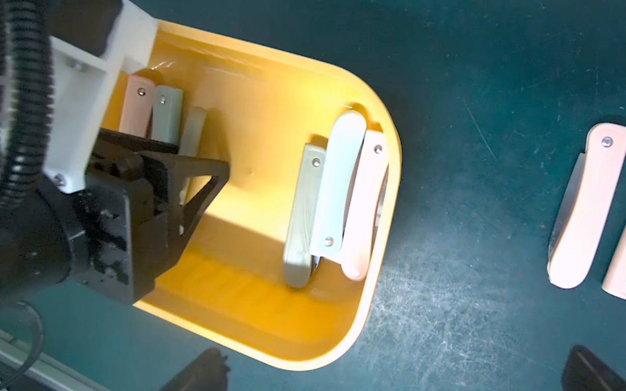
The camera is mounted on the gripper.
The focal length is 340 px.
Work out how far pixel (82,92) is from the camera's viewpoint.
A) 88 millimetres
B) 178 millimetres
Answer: B
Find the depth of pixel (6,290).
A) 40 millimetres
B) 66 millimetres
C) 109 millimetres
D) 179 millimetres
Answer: D
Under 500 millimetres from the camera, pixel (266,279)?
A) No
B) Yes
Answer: B
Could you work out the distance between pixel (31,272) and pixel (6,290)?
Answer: 10 millimetres
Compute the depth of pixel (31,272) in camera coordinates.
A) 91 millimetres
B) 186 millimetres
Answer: B
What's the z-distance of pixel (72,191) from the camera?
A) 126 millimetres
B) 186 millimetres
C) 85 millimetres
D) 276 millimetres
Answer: B
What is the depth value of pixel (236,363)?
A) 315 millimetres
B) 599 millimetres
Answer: A
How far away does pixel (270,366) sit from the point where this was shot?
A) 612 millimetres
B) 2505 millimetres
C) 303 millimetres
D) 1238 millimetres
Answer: C
